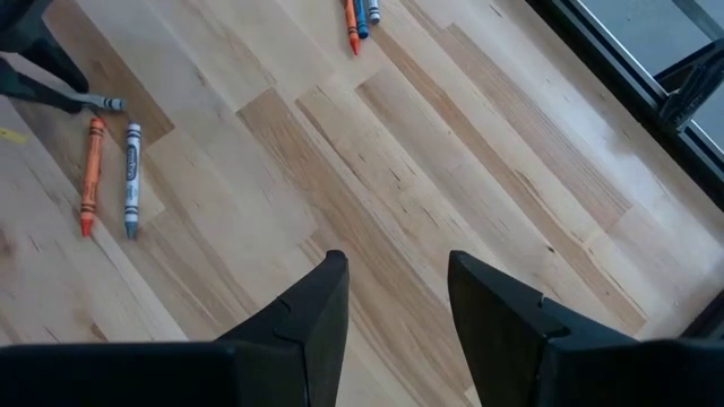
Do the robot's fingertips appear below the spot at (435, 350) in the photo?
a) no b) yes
a)
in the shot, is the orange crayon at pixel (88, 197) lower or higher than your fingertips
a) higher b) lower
a)
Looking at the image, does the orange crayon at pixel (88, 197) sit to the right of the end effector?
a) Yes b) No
b)
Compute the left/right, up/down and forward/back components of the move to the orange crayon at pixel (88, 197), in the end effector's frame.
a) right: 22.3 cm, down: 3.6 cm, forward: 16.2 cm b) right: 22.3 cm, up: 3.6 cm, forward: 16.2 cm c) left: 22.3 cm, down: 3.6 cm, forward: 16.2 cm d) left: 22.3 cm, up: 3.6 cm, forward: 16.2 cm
c)
